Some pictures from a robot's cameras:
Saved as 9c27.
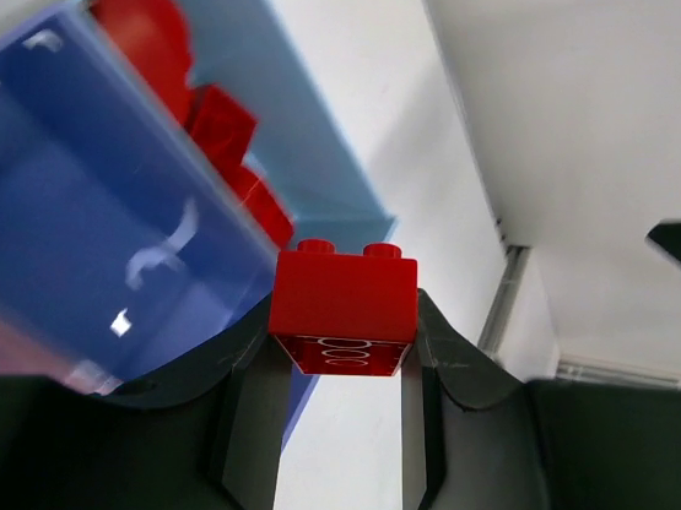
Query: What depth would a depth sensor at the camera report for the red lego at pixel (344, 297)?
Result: Close to 10.6 cm.
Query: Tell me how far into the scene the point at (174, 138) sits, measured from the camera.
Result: I'd say 16.1 cm.
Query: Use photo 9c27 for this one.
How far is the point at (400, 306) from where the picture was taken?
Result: About 10.5 cm from the camera.
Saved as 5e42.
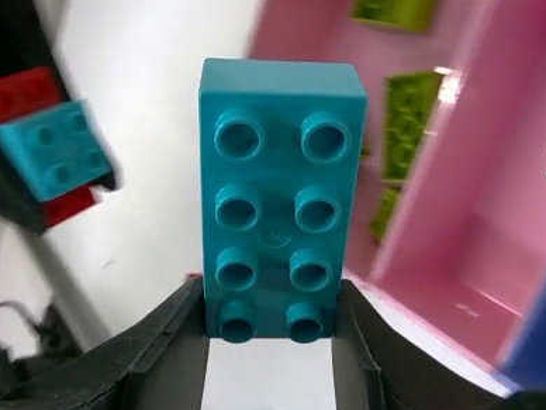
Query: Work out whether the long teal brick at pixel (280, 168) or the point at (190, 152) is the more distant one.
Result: The more distant is the point at (190, 152).
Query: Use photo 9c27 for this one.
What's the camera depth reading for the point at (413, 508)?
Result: 8.9 cm or so.
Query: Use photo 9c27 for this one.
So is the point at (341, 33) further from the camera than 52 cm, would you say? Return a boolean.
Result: false
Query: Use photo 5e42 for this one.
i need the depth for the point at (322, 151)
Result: 11.0 cm.
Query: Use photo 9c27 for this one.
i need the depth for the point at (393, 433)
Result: Approximately 41.5 cm.
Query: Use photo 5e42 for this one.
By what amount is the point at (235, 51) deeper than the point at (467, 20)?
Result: 15.6 cm, approximately.
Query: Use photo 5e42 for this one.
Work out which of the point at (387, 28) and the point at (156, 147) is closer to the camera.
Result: That would be the point at (387, 28).
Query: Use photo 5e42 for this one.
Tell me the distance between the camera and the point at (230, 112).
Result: Depth: 10.5 cm.
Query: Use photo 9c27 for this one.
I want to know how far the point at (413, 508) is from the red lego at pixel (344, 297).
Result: roughly 4.3 cm
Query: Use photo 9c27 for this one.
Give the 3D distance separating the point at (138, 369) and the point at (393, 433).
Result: Somewhere around 25.5 cm.
